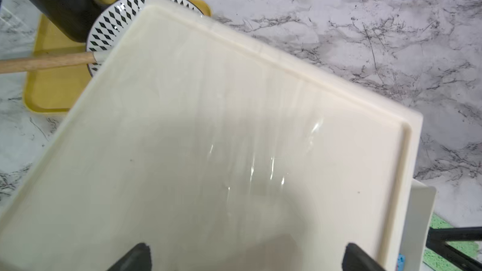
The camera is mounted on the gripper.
Question: Does the TCP fall short of the wooden-handled spatula at 4,66 after 6 inches along its heading?
Answer: Yes.

Question: Does the TCP fall short of the patterned plate at 111,23 after 10 inches along its heading?
Answer: Yes.

Question: Does the TCP fall short of the yellow tray at 55,86 after 5 inches along its heading?
Answer: Yes.

Question: How far left or right of the fingertips is the yellow tray at 55,86? Round it.
Answer: Left: 12 inches.

Question: Up or down, in the image from the gripper's camera, to point the fingers at the wooden-handled spatula at 4,66?
Answer: Up.

Question: The gripper should point straight at the patterned plate at 111,23. How far must it move in each in-plane direction? Round it.
Answer: Left: 9 inches; up: 4 inches.

Question: How far does the wooden-handled spatula at 4,66 sit to either side of the jaws? Round it.
Answer: Left: 13 inches.

